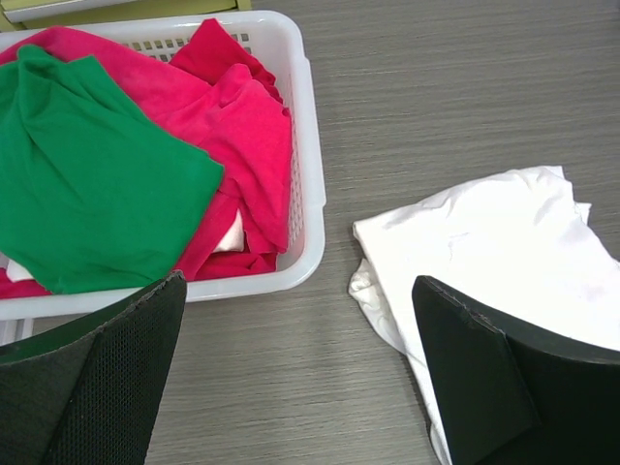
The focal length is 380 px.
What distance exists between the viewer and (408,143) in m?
0.424

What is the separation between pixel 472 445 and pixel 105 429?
0.300ft

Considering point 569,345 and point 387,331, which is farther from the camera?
point 387,331

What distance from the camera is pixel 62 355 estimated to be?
2.86 inches

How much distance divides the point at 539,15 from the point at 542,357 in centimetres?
57.6

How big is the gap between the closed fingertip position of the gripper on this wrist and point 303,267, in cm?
12.0

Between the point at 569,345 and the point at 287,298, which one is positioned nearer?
the point at 569,345

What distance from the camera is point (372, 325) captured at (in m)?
0.357

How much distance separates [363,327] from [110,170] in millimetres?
254

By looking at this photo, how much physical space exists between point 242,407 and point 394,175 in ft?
0.902

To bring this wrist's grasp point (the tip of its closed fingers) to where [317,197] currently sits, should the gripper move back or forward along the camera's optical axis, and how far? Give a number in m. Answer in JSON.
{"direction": "forward", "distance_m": 0.140}

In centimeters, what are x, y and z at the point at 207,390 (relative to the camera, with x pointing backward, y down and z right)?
(-34.1, 14.1, -9.3)

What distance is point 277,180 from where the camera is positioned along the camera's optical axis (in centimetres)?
32.2

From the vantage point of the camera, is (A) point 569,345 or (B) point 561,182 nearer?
(A) point 569,345

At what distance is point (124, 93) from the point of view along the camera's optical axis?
0.319 meters

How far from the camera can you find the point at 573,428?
0.209ft

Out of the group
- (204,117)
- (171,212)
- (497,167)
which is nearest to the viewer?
(171,212)

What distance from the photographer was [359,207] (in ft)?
1.309

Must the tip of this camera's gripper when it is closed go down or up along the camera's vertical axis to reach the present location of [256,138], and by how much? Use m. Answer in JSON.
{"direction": "up", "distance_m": 0.098}

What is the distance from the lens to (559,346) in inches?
3.05

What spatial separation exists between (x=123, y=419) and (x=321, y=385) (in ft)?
0.877

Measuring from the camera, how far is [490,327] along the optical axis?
3.58 inches

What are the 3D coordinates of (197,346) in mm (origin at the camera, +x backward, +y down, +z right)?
(-354, 104, -106)

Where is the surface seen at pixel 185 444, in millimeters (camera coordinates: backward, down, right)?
(-328, 182, -109)

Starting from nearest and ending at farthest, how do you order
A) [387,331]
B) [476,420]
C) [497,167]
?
1. [476,420]
2. [387,331]
3. [497,167]

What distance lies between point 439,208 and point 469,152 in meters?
0.100

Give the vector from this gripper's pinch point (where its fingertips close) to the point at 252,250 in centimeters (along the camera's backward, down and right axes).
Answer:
(-18.6, -0.4, -4.8)
